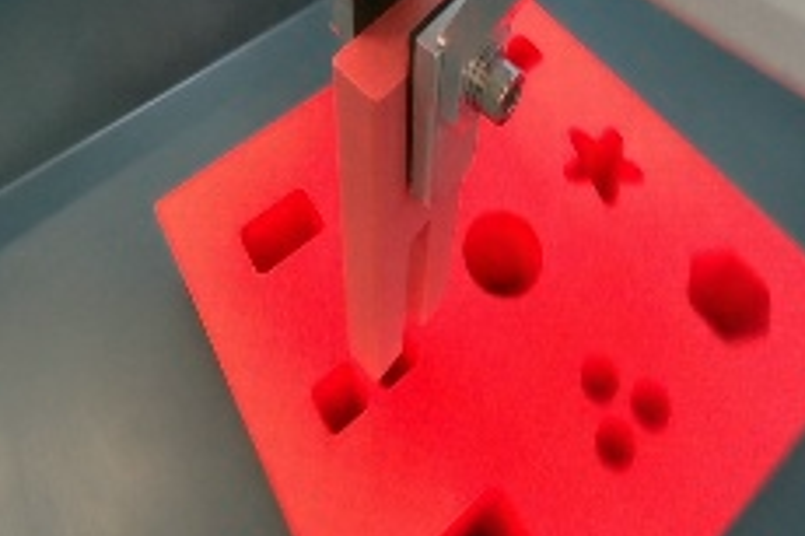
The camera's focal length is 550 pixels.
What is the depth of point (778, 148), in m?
0.33
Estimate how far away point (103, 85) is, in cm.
34.4
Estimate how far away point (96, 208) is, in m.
0.33
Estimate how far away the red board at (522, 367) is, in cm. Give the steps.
Real size ≈ 23.3 cm
Edges: (271, 475), (796, 251)
Size in the image = √((796 − 271)² + (475 − 251)²) = 571 px
Depth = focal length × real size / size in the image = 550 × 23.3 / 571 = 22.4 cm
